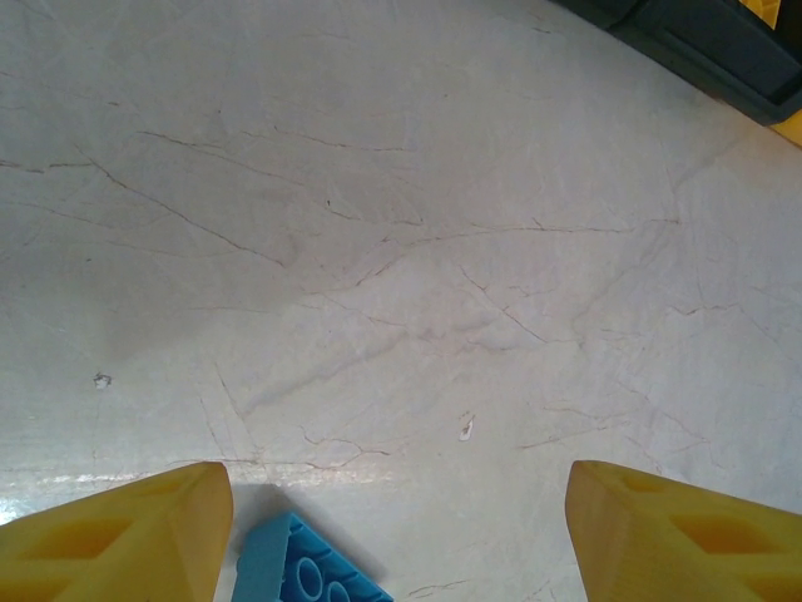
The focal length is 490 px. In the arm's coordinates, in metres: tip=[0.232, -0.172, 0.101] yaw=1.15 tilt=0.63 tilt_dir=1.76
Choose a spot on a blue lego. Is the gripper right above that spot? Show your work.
Blue lego: pixel (288, 563)
Going straight down, the gripper lands at: (268, 385)
Offset right in the picture ≈ 0.000 m
Offset up in the picture ≈ -0.056 m
Picture right, in the arm's axes = (cos(yaw), sin(yaw)) = (cos(1.15), sin(1.15)) = (0.408, 0.913)
Picture up, in the arm's axes = (-sin(yaw), cos(yaw)) = (-0.913, 0.408)
Move = offset right × picture right + offset up × picture up = 0.000 × (0.408, 0.913) + (-0.056) × (-0.913, 0.408) = (0.051, -0.023) m
Goal = tip + move = (0.232, -0.172) + (0.051, -0.023) = (0.283, -0.195) m
Length of the move = √(0.051² + (-0.023)²) = 0.056 m
Lined up (within 0.02 m)? 0.056 ≥ 0.02, so no
